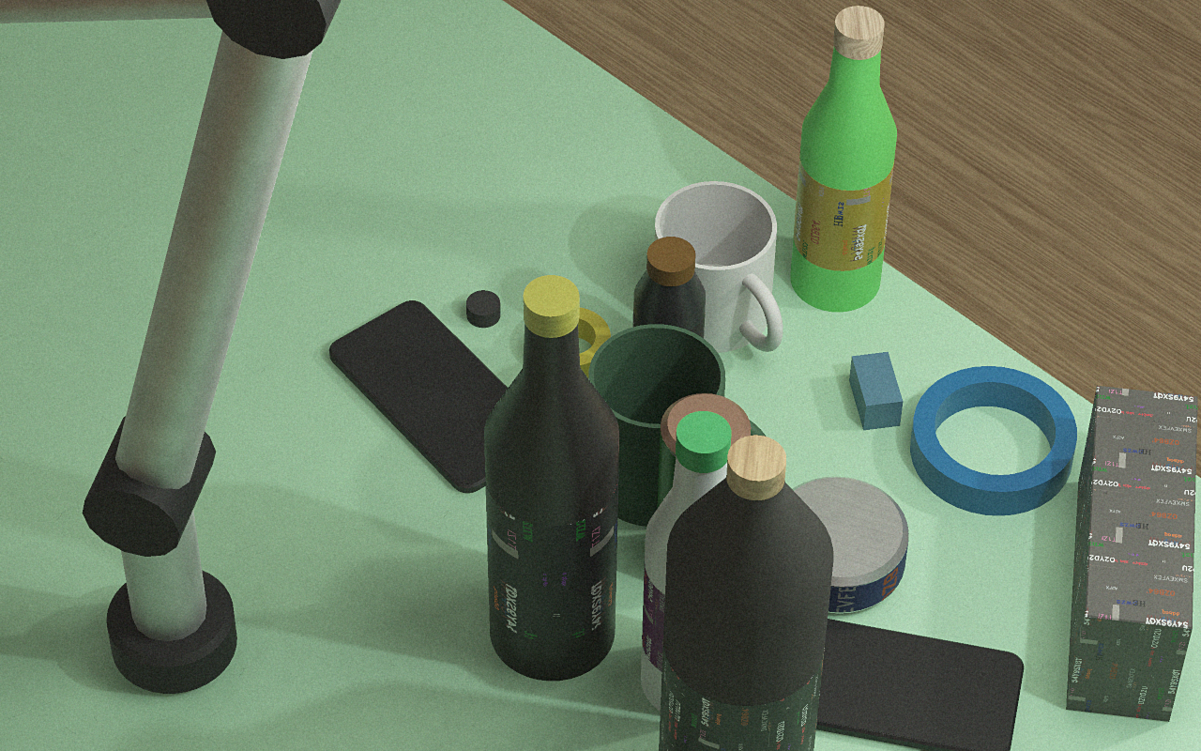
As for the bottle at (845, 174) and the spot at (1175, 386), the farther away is the spot at (1175, 386).
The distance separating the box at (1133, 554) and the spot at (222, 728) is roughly 0.54 m.
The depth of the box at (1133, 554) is 1.88 m.
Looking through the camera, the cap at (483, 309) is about 2.11 m away.
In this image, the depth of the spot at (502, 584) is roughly 1.88 m.
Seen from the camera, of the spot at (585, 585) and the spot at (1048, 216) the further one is the spot at (1048, 216).
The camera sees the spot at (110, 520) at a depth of 1.81 m.
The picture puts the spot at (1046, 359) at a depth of 3.00 m.
